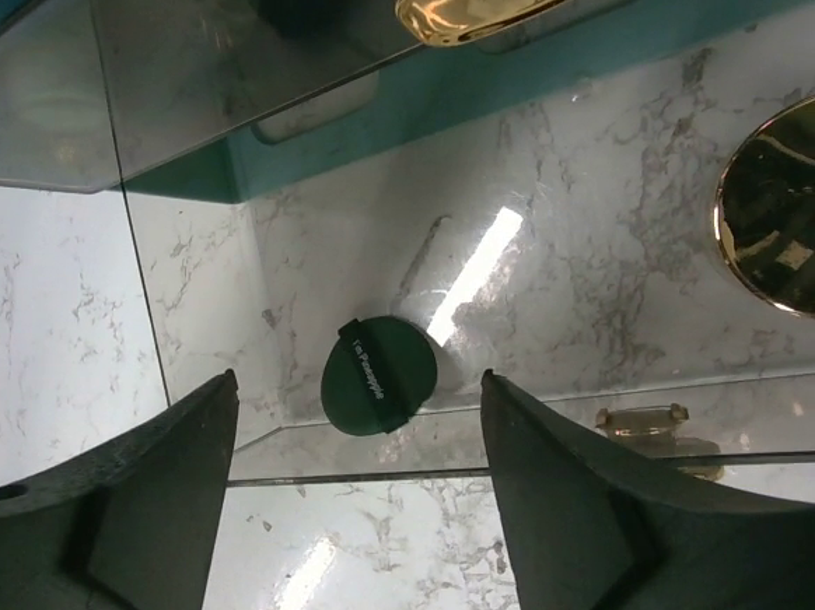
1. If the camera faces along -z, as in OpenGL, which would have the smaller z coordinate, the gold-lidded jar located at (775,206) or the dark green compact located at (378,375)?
the dark green compact
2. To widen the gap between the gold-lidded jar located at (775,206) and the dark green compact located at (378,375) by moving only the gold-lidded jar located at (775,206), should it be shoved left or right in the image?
right
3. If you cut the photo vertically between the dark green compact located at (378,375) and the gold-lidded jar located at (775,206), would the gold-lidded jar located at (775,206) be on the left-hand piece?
no
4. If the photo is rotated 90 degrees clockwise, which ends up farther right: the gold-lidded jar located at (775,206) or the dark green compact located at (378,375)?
the gold-lidded jar
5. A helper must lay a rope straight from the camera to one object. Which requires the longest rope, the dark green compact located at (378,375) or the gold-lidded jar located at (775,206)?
the dark green compact
